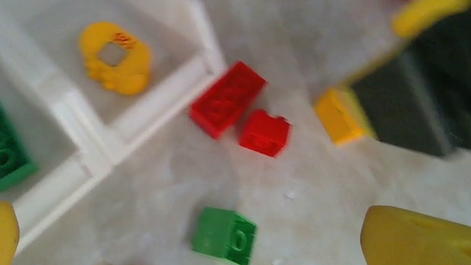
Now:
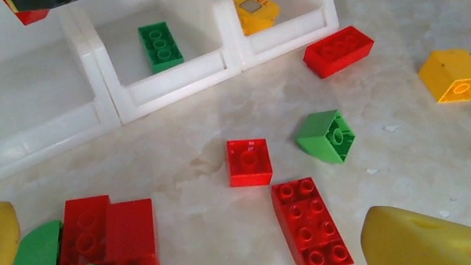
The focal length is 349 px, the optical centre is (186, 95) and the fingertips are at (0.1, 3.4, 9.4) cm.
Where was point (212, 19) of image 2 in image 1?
[56, 120]
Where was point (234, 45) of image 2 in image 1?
[94, 143]
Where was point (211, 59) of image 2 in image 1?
[69, 172]
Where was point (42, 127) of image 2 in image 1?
out of view
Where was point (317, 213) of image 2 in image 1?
out of view
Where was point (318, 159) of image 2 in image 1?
[220, 262]
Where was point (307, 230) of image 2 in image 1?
out of view
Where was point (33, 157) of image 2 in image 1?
out of view
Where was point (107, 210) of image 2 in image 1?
out of view
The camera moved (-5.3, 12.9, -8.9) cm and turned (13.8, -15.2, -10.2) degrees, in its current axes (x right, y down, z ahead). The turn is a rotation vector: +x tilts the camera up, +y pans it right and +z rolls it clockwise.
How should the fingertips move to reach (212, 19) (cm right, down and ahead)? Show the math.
In image 1: (56, 120)
Lens distortion: small
Corrected for the turn = (56, 120) rotated by (-13.8, 15.2, 10.2) degrees = (141, 188)
Shift in y = 188 - 19 = 169 px
Pixels from centre = 188 - 95 = 93 px
Depth = (focal length * move down - pixels from centre * move ahead) / shift = (349 * 12.9 - 93 * (-8.9)) / 169 = (4502.1 - (-827.7)) / 169 = 5329.8 / 169 = 31.5 cm
Right of the camera = (x - centre x) * depth / focal length = (212 - 186) * 31.5 / 349 = 2.3 cm
Down from the camera = (y - centre y) * depth / focal length = (19 - 95) * 31.5 / 349 = -6.9 cm
Offset = (right, down, depth) - fingertips = (2.3, -6.9, 31.5) - (0.1, 3.4, 9.4) = (2.2, -10.3, 22.1) cm
Between the fingers? no
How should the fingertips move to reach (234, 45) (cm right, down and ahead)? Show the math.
In image 1: (94, 143)
Lens distortion: small
Corrected for the turn = (94, 143) rotated by (-13.8, 15.2, 10.2) degrees = (171, 220)
Shift in y = 220 - 45 = 175 px
Pixels from centre = 220 - 95 = 125 px
Depth = (focal length * move down - pixels from centre * move ahead) / shift = (349 * 12.9 - 125 * (-8.9)) / 175 = (4502.1 - (-1112.5)) / 175 = 5614.6 / 175 = 32.1 cm
Right of the camera = (x - centre x) * depth / focal length = (234 - 186) * 32.1 / 349 = 4.4 cm
Down from the camera = (y - centre y) * depth / focal length = (45 - 95) * 32.1 / 349 = -4.6 cm
Offset = (right, down, depth) - fingertips = (4.4, -4.6, 32.1) - (0.1, 3.4, 9.4) = (4.3, -8.0, 22.7) cm
Between the fingers? no
